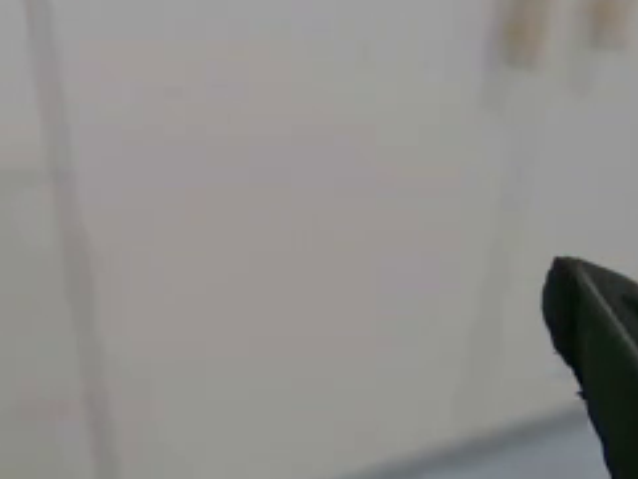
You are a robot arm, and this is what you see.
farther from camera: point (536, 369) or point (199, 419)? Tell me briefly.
Point (536, 369) is farther.
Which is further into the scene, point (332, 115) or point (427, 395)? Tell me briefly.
My answer is point (427, 395).
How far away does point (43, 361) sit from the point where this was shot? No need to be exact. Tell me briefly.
About 72 centimetres.
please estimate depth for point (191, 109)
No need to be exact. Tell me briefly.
Approximately 67 centimetres.
